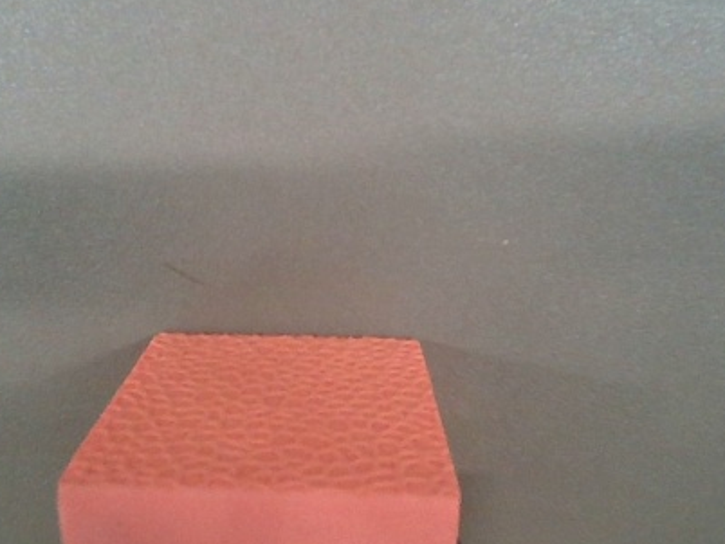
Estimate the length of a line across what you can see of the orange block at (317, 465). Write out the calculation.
Actual size ≈ 5.9 cm
Opposite edges: (73, 458), (456, 470)
Apparent size = √((456 − 73)² + (470 − 458)²) = 383 px
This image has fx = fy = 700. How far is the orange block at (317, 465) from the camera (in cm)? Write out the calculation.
Depth = focal length × actual size / apparent size = 700 × 5.9 / 383 = 10.8 cm
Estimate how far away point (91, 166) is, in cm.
14.7
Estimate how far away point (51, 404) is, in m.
0.16
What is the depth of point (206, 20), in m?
0.14
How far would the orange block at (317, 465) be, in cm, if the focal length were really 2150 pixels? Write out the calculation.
Depth = focal length × actual size / apparent size = 2150 × 5.9 / 383 = 33.1 cm
